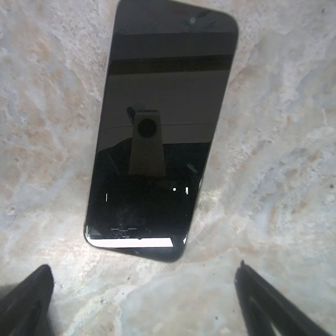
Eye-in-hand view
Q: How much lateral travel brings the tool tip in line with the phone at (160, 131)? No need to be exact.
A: right by 1 cm
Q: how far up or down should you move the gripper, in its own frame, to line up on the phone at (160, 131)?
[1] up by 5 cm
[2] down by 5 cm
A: 1
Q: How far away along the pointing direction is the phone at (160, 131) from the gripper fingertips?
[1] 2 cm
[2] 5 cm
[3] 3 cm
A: 2
